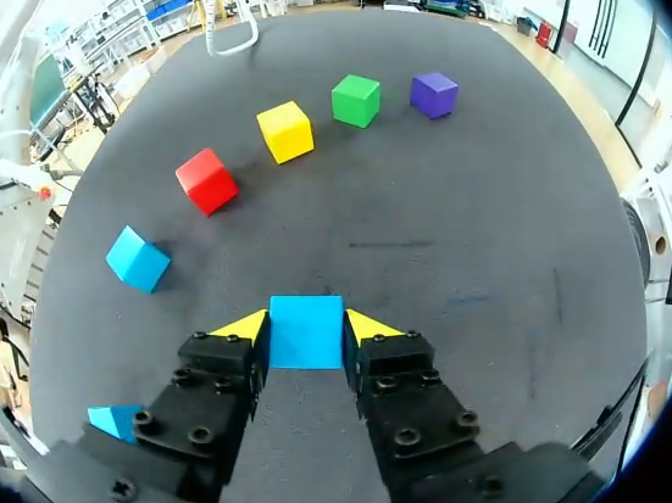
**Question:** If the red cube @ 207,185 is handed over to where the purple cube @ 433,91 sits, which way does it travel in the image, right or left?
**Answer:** right

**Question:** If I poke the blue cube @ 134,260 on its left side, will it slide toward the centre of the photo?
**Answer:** yes

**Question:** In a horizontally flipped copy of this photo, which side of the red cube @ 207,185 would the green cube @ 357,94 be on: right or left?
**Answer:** left

